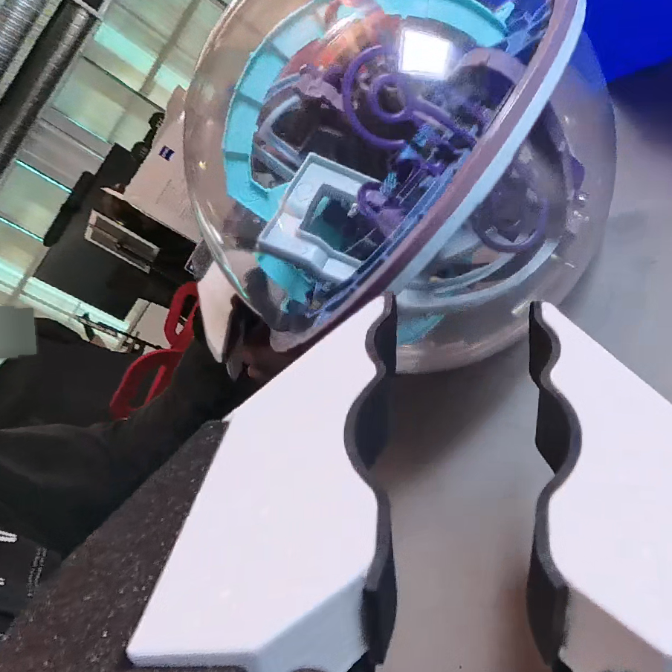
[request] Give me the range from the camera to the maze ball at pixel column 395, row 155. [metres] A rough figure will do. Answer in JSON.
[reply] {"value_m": 0.17}
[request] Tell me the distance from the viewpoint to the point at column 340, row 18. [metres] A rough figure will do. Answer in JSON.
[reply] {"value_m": 0.18}
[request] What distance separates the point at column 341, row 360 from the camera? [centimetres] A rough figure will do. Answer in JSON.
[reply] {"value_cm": 11}
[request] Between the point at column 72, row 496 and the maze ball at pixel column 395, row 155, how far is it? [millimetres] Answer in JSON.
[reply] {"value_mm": 442}
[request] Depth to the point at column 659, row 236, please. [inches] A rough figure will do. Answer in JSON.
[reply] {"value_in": 8}
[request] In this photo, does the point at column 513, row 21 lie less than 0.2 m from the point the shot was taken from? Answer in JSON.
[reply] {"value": true}
